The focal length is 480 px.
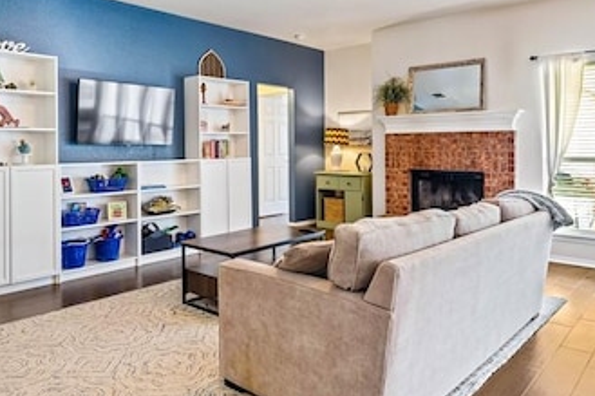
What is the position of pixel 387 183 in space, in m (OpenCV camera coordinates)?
(1.14, -0.23, 6.28)

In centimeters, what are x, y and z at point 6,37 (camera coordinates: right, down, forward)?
(-267, -148, 407)

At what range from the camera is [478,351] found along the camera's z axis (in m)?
2.80

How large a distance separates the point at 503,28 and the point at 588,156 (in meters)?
1.62

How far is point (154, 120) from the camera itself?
205 inches

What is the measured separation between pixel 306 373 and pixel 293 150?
17.6 feet

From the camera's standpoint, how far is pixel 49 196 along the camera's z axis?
166 inches

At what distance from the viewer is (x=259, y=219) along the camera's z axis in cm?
717

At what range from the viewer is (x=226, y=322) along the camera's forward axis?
8.21 feet

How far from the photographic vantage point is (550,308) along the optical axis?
154 inches

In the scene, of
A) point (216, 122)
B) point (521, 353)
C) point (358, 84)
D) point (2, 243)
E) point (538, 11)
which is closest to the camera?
point (521, 353)

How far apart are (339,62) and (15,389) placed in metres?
6.36

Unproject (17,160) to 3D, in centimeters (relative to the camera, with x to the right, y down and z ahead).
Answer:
(-262, -37, 429)

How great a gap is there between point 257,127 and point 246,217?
1.35 meters

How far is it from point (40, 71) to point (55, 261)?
5.84ft

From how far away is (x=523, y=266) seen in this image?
318 cm

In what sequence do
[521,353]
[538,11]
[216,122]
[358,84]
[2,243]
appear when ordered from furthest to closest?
[358,84] → [216,122] → [538,11] → [2,243] → [521,353]

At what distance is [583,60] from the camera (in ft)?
16.0

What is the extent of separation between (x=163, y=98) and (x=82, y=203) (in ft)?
4.69

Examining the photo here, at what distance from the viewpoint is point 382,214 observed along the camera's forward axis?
6293 mm

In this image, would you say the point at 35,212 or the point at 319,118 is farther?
the point at 319,118

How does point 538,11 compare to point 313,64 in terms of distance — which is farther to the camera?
point 313,64
